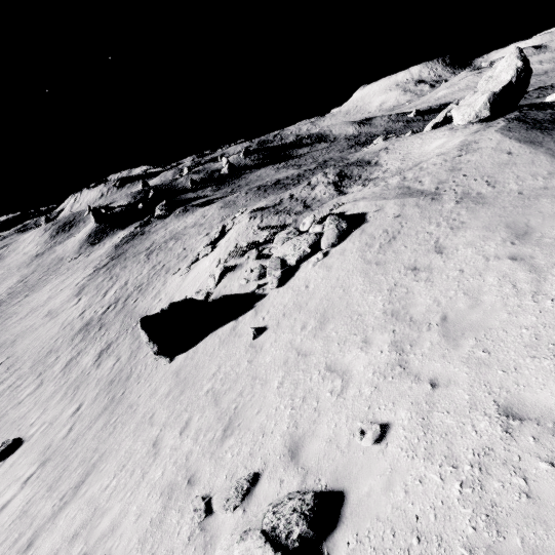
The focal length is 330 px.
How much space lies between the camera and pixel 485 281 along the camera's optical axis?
767cm

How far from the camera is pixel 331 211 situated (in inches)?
673

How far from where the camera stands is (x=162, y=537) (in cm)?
688

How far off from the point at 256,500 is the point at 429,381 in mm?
3975

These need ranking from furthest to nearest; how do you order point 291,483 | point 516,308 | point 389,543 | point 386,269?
point 386,269 > point 516,308 > point 291,483 > point 389,543

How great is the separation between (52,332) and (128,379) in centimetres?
1985

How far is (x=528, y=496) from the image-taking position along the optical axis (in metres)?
3.77

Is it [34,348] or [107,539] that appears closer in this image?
[107,539]

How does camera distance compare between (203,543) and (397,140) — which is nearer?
(203,543)

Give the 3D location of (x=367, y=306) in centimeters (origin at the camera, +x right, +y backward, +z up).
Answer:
(272, -969, -86)

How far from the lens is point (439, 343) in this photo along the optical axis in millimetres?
6818

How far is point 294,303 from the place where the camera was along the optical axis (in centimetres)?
1250

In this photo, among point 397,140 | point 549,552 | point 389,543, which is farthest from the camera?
point 397,140

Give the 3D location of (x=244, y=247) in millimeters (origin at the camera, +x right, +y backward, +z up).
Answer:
(-1957, -20183, 1824)

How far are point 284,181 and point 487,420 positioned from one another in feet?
154

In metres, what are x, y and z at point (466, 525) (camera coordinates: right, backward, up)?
(2.33, -3.91, -3.05)

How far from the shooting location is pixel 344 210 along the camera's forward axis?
16.2 meters

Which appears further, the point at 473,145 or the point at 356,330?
the point at 473,145

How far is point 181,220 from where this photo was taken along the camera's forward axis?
173 ft

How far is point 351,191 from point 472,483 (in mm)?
20284

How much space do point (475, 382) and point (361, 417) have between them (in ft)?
7.18

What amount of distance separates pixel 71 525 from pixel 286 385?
276 inches

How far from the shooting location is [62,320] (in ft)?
108
